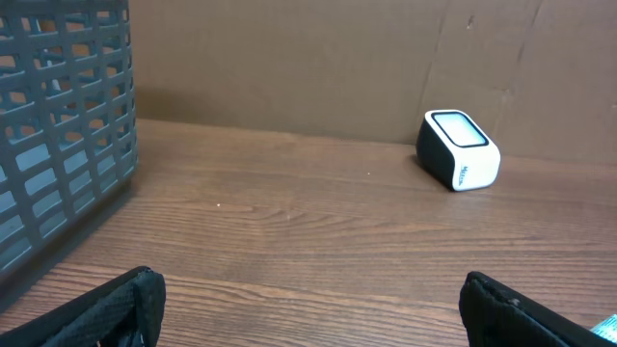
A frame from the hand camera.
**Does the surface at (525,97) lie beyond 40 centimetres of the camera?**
Yep.

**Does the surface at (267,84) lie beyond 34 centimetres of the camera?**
Yep.

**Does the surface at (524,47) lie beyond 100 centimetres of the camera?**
Nope.

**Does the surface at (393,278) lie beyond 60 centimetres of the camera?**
Nope.

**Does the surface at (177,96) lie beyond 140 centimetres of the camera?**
Nope.

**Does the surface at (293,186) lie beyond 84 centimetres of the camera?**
Nope.

